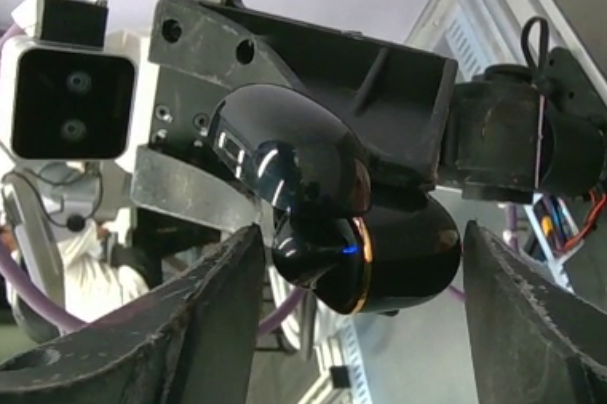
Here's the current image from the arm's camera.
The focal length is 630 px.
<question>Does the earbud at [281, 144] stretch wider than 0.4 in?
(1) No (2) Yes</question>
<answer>(2)</answer>
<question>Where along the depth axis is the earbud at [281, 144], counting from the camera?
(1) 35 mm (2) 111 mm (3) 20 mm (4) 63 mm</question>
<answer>(2)</answer>
